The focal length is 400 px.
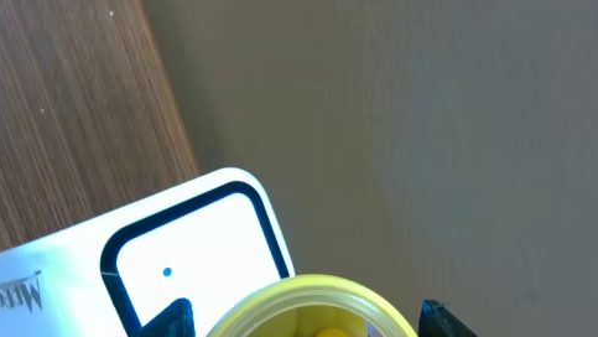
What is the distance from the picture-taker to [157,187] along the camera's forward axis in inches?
10.87

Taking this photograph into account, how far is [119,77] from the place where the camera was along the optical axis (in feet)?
0.901

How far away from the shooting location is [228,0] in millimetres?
294

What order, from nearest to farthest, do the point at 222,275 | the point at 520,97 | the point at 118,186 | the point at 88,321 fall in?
the point at 88,321 → the point at 222,275 → the point at 520,97 → the point at 118,186

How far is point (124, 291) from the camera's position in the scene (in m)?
0.162

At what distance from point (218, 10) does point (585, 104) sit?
0.807 feet

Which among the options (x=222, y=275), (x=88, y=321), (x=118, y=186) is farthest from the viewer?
(x=118, y=186)

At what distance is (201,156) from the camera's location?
330 millimetres

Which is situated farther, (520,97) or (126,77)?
(126,77)

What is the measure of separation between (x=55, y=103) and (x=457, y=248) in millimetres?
259

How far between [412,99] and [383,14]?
56 mm

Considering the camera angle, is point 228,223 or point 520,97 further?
point 520,97

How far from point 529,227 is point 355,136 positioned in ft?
0.397

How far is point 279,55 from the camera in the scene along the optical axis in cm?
28.6

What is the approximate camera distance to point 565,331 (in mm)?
240

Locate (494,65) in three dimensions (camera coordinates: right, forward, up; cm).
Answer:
(11.3, 22.8, 6.0)

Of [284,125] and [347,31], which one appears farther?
[284,125]

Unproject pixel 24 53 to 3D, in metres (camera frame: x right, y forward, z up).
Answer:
(-0.150, 0.222, 0.062)

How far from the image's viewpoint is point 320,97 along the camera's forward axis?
279mm

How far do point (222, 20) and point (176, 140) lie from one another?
9.6 cm

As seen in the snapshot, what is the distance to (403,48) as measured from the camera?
9.78 inches

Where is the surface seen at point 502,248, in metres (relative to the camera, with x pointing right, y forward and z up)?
(0.127, 0.247, -0.050)

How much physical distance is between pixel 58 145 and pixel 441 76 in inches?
8.84
